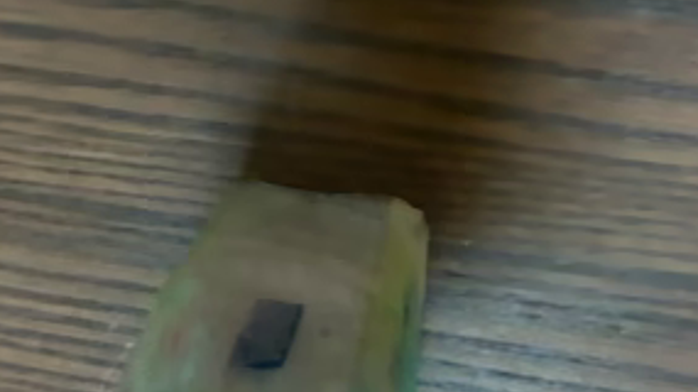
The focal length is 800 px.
The depth of the spot at <64, 226> is 12.0 centimetres.
As far as I can tell, the spot at <407, 101> is 10.7 centimetres from the camera.
As far as I can tell, the spot at <25, 57> is 11.2 centimetres from the camera.
